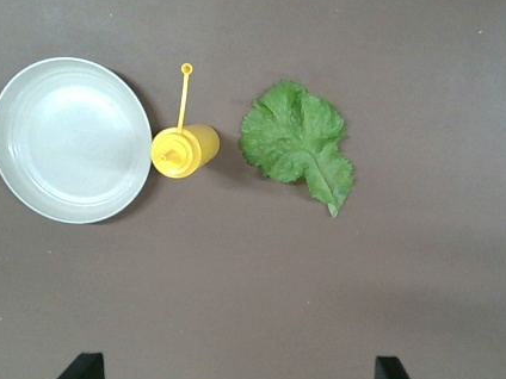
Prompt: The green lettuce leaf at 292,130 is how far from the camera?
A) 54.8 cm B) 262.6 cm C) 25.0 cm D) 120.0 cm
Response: A

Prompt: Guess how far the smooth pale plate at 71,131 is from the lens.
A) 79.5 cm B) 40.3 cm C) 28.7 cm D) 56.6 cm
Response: D

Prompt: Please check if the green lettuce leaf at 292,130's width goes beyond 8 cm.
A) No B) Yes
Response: B

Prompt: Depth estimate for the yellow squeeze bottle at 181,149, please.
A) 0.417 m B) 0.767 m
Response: A

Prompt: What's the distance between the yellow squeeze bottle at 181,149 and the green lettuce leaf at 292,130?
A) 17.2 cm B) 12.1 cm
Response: A

